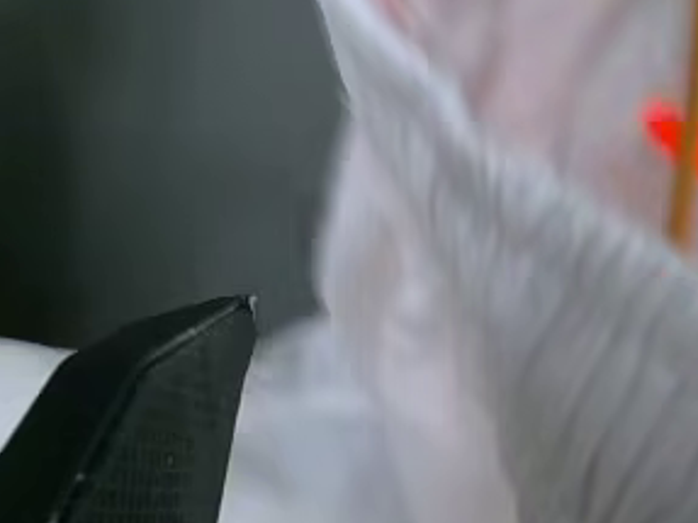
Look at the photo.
If I'm looking through this camera, how far away is point x=691, y=458, in cm?
7.9 cm

Could you estimate how far point x=152, y=441 is from the camera, in cm?
8.0 cm

What depth does the camera see point x=186, y=419 at, in cm?
8.8 cm

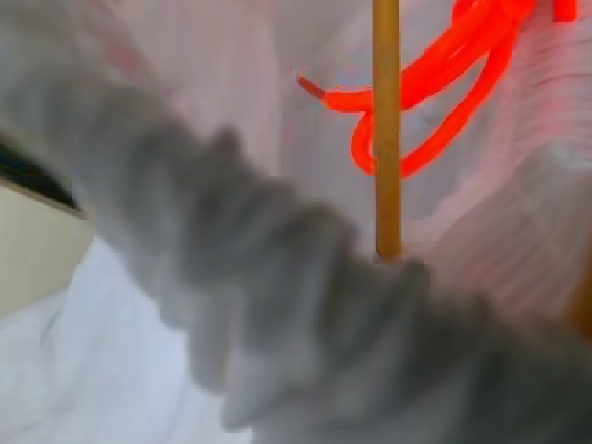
If I'm looking through this camera, how far away is point x=293, y=198, in cm?
7.9 cm

Could you estimate how far point x=394, y=300 is from the camera, in cm?
6.9 cm

What depth does the camera see point x=380, y=342 at, in cm?
6.7 cm

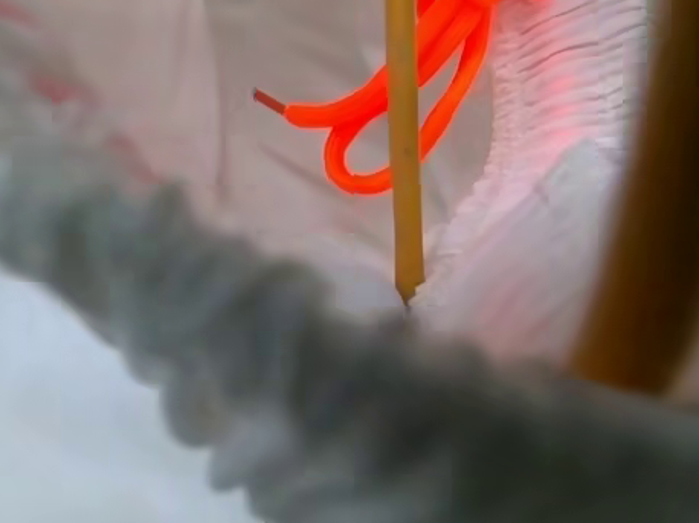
If I'm looking through this camera, how far away is point x=173, y=249, in cm?
6.7 cm

Could you estimate how far point x=643, y=224 is from the camera, in cm?
12.2 cm

What depth does the camera see point x=229, y=352 at, in cm?
6.6 cm

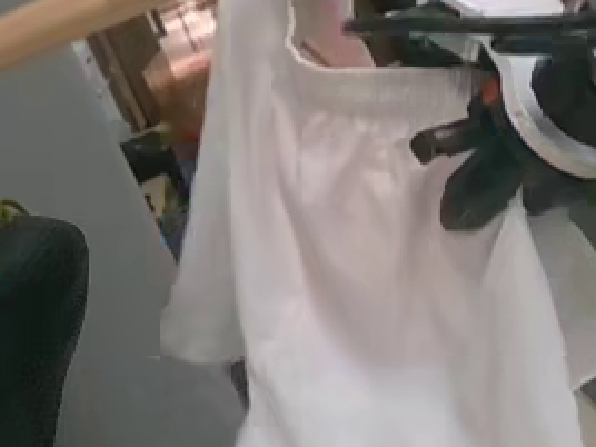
If I'm looking through this camera, how far away is point x=396, y=132, in cm?
40.0 cm

Could you estimate how far the shorts near x=372, y=379 is from the camera, in cm?
42.7 cm

What depth does the camera see point x=323, y=181 at, in cm?
41.7 cm

